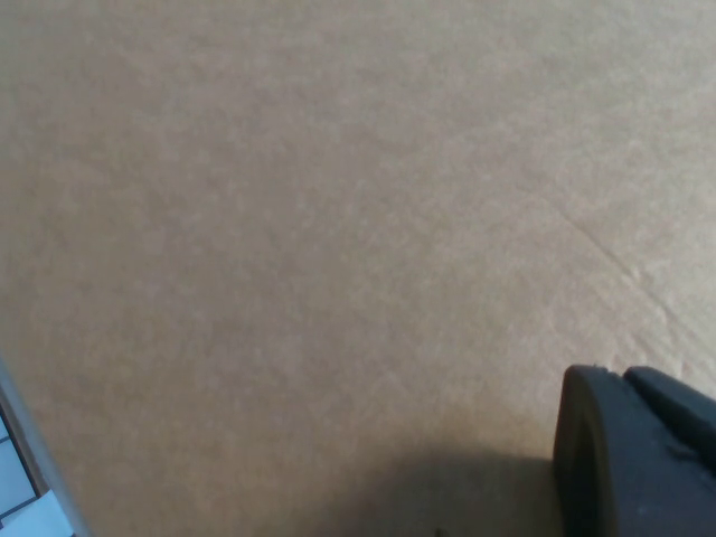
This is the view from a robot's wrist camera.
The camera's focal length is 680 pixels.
Input: Determine whether the spot at pixel (584,345) is positioned at a distance of less than 0.34 m from the camera.
A) No B) Yes
Output: B)
Input: Determine whether the spot at pixel (322,99) is positioned at a distance of less than 0.1 m from the camera.
A) No B) Yes
Output: A)
Input: Determine whether the spot at pixel (563,477) is positioned at a distance of less than 0.07 m from the camera.
A) No B) Yes
Output: A)
Input: Determine whether the spot at pixel (153,348) is positioned at a distance of less than 0.29 m from the camera.
A) Yes B) No
Output: A)
Input: Determine whether the spot at pixel (22,147) is positioned at a distance of less than 0.1 m from the camera.
A) Yes B) No
Output: B)
Input: Determine whether the spot at pixel (333,424) is positioned at a distance of less than 0.3 m from the camera.
A) Yes B) No
Output: A)
Input: Need depth of the spot at pixel (392,58) from the camera.
A) 0.10 m B) 0.42 m C) 0.20 m
Output: C)
Input: Taking depth into account, what's the distance between the spot at pixel (333,424) and the spot at pixel (322,99)?
A) 0.03 m B) 0.05 m C) 0.09 m
Output: C)
